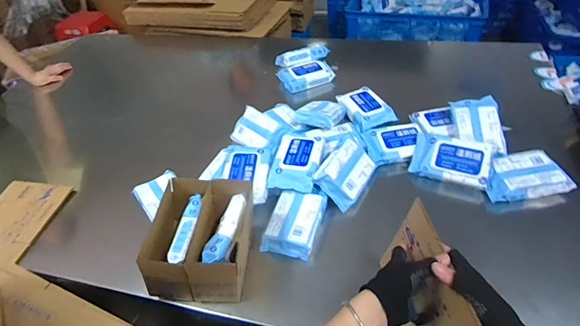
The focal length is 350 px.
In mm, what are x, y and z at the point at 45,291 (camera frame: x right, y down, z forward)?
(-417, 220, 602)

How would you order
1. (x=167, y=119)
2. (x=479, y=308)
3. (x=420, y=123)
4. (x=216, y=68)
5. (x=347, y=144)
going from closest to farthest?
(x=479, y=308)
(x=347, y=144)
(x=420, y=123)
(x=167, y=119)
(x=216, y=68)

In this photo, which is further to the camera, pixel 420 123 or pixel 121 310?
pixel 121 310

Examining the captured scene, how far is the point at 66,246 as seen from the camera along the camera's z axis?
1.492m

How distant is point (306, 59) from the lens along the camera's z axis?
121.3 centimetres

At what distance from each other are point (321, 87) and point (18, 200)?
0.921 metres

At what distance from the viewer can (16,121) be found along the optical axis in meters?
1.598

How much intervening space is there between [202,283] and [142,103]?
1298 millimetres

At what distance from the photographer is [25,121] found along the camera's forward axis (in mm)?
1623

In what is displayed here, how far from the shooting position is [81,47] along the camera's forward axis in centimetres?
151.2

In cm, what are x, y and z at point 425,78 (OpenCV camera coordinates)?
(77.4, -48.7, 202.1)

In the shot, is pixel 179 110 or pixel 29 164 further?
pixel 179 110

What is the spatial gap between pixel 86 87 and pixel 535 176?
1.658 meters

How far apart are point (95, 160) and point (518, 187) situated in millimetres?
1615

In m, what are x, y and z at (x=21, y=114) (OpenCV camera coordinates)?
(-1.233, -0.224, 1.622)

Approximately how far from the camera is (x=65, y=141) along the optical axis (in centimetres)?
152.6

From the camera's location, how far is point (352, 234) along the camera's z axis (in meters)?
0.791

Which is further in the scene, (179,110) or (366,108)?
(179,110)

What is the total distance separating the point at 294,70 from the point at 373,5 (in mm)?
1757

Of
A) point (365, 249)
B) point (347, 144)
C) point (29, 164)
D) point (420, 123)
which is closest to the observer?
point (365, 249)

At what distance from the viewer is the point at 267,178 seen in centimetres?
81.5

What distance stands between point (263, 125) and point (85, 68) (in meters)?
1.041

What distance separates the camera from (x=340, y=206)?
801mm
